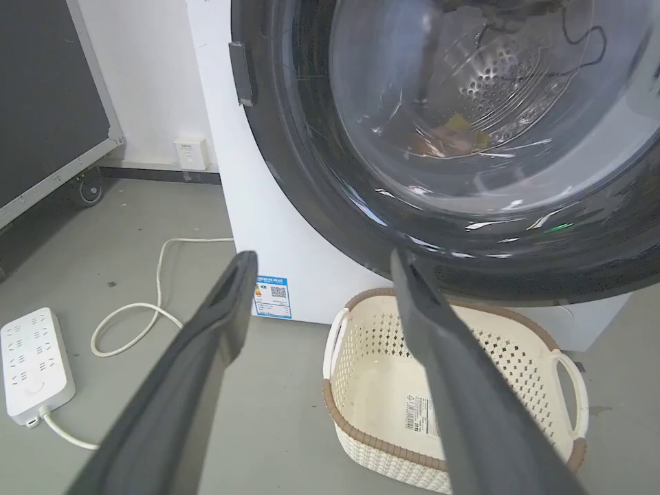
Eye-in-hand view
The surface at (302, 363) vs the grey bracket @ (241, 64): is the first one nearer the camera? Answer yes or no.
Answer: no
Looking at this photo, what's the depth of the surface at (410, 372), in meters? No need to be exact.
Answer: approx. 0.59 meters
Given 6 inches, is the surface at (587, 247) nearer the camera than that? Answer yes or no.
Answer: no
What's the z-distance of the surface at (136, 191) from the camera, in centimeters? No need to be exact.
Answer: approx. 114 centimeters
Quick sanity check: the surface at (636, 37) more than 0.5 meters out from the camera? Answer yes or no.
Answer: no
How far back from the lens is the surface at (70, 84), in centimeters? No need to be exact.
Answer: approx. 87 centimeters
